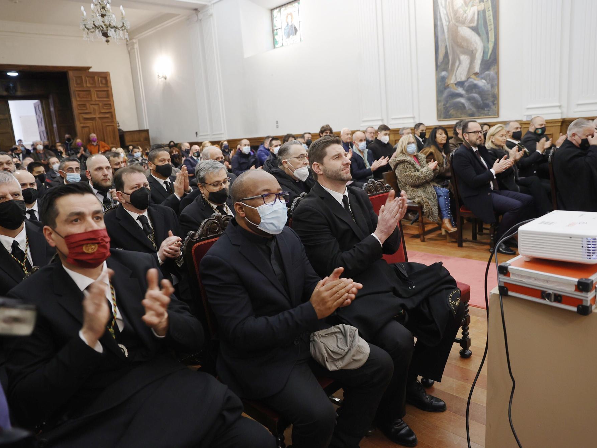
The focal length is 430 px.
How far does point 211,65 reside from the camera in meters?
12.5

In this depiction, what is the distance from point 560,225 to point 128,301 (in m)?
1.61

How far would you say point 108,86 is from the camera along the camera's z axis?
14.5 m

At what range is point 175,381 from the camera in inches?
61.9

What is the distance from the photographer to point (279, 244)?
6.57 feet

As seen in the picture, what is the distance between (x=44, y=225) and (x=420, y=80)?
26.6 feet

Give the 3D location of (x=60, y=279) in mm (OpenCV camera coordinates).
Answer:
(-821, 193, 1496)

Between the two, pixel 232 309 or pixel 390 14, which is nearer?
pixel 232 309

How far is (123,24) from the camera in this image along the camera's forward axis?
10.0m

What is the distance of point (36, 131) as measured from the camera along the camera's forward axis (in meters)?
15.2

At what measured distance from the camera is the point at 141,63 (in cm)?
1540

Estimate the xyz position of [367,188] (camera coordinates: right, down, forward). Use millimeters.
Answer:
(479, -246, 3023)

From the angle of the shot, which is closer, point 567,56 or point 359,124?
point 567,56

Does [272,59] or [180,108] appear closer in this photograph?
[272,59]

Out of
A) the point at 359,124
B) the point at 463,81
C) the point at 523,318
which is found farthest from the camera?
the point at 359,124

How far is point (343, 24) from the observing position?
31.0ft

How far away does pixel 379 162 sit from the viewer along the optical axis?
6336 millimetres

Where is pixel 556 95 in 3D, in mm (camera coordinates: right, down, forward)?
(4043, -2017, 6819)

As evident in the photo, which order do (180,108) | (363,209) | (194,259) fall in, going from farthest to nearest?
(180,108) > (363,209) > (194,259)

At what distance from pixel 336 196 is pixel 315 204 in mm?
183

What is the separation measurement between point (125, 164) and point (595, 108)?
266 inches

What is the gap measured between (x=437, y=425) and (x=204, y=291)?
1.36 m

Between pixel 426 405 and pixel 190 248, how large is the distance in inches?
59.3
